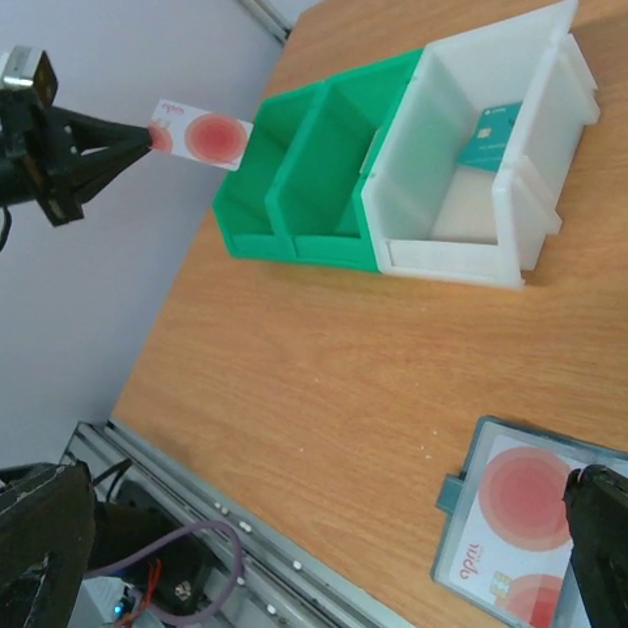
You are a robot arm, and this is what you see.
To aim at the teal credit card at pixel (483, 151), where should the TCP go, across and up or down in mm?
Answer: 123 mm right, then 8 mm up
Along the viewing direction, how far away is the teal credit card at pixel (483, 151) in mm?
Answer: 410 mm
